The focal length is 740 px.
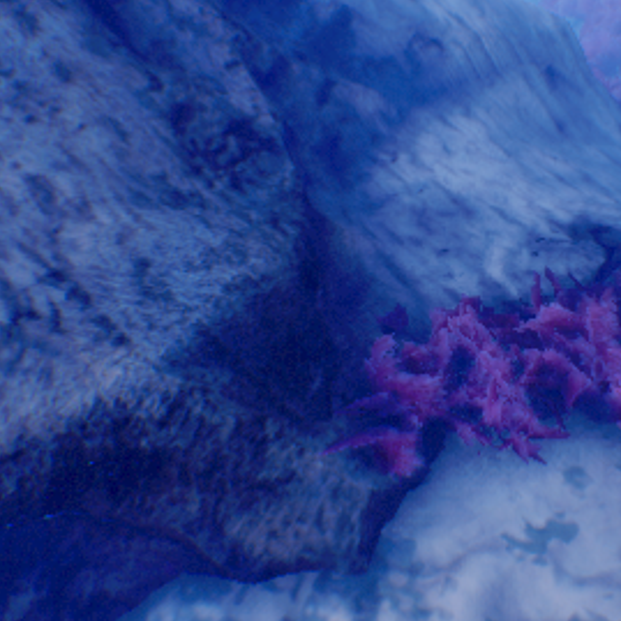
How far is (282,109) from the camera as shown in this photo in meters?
6.29

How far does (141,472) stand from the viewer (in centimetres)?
438

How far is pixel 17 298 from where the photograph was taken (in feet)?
13.5

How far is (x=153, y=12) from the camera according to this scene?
5237 millimetres

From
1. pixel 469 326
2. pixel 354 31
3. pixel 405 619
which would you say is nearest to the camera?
pixel 405 619

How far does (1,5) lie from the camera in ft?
14.1

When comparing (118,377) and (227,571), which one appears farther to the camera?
(227,571)

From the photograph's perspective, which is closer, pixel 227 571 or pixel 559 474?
pixel 559 474

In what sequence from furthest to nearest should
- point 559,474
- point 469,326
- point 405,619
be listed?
point 469,326, point 559,474, point 405,619

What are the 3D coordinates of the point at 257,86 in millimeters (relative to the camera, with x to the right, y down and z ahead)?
(-343, -1641, 5535)

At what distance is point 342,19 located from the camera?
7121 millimetres

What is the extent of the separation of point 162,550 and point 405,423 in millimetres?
1676

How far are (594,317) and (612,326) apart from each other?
0.16 meters

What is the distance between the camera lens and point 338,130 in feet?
22.3

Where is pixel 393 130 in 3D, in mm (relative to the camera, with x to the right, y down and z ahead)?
(848, -1789, 7234)

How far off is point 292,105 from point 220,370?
9.74 ft

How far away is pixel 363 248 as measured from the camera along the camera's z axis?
598 cm

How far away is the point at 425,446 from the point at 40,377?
2.32 meters

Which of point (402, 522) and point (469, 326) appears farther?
point (469, 326)

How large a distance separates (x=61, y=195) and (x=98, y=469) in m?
1.46

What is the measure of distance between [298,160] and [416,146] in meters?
1.57

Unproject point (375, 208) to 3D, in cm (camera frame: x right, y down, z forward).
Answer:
(60, -90, 650)

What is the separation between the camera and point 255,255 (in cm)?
433
